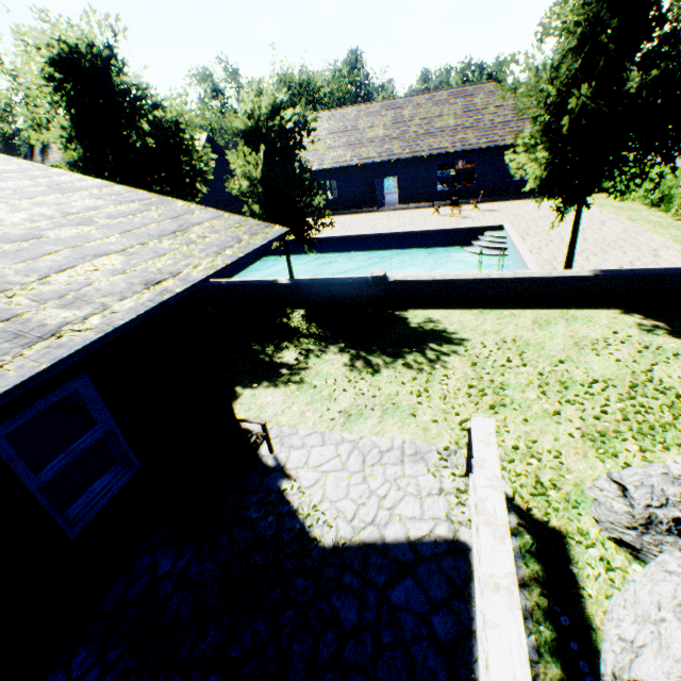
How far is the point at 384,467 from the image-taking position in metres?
5.38

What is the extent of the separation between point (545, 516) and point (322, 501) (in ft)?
9.70

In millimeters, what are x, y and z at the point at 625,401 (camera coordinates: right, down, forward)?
(4993, 1073, 5973)

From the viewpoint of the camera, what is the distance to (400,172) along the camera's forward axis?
27.0 meters

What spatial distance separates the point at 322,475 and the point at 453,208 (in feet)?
67.3

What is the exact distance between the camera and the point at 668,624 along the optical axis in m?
2.49

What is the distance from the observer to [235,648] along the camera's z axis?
3.60m

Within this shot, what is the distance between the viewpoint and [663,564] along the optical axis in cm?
300

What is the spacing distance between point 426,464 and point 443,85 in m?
65.2

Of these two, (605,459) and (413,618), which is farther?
(605,459)

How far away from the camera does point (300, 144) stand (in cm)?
1034

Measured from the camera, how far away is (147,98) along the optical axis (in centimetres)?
1219

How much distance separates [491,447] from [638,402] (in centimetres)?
377

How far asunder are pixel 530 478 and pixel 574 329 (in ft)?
16.3

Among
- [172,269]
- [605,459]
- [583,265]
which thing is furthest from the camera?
[583,265]

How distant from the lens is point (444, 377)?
7230mm

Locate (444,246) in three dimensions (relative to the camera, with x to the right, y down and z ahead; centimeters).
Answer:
(591, -536, 1939)

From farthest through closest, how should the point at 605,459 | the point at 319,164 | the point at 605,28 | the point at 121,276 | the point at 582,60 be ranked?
the point at 319,164, the point at 582,60, the point at 605,28, the point at 605,459, the point at 121,276

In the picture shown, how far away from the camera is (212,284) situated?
494 inches

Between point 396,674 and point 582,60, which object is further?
point 582,60

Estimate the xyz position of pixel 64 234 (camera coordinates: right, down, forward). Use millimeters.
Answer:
(-3019, -1158, 3723)

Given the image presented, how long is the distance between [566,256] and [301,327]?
806 centimetres

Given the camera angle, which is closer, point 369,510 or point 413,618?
point 413,618
